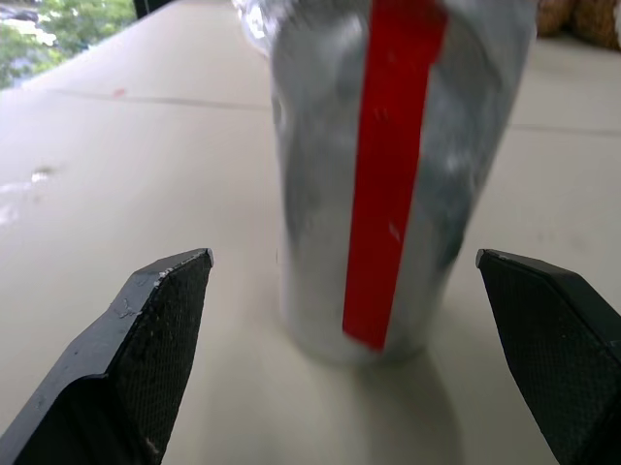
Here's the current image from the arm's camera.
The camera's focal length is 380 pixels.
**Question:** How far does the camera sit from pixel (194, 313) in centimetres?
**Answer:** 8.8 centimeters.

**Question:** Which is nearer in depth, pixel (17, 201) or pixel (255, 330)?
**Answer:** Pixel (255, 330).

**Question:** Please tell me the depth of pixel (401, 201) as seen from the camera. Use centimetres.
**Answer:** 6.7 centimeters.

